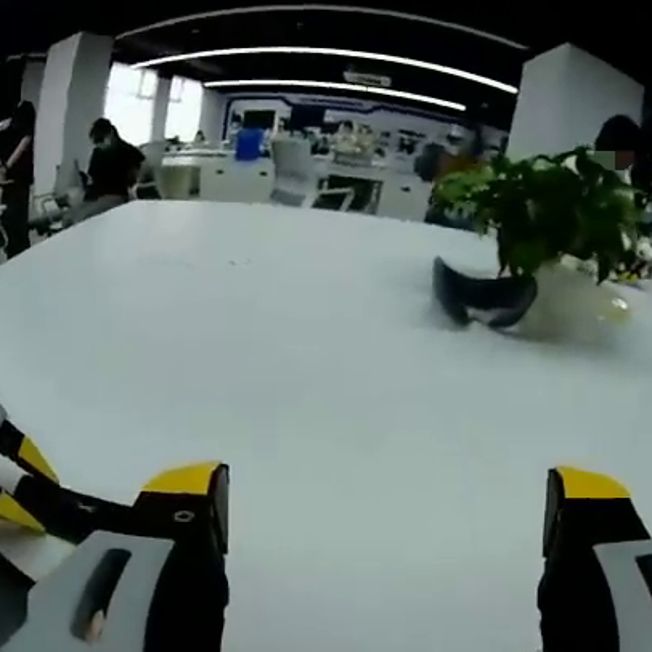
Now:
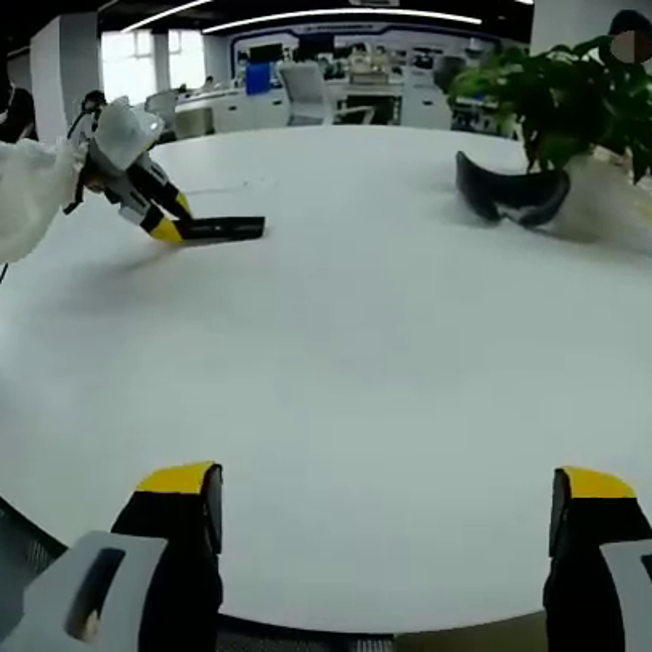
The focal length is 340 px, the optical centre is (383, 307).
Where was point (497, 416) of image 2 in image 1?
[463, 506]
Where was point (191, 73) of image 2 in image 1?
[186, 125]
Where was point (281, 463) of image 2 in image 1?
[271, 541]
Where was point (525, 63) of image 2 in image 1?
[507, 171]
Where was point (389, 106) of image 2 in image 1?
[369, 189]
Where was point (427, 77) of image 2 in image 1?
[408, 163]
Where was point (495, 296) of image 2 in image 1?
[463, 398]
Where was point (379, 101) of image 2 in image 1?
[360, 184]
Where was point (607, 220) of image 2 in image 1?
[572, 321]
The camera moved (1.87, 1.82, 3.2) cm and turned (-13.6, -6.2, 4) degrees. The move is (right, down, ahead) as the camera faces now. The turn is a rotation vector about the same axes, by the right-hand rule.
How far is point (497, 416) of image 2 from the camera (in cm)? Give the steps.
Match in image 1: (463, 506)
Lens distortion: too large to triangulate
Depth ≈ 22.3 cm
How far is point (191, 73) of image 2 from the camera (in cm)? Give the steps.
Match in image 1: (186, 125)
Lens distortion: too large to triangulate
Depth ≈ 364.4 cm
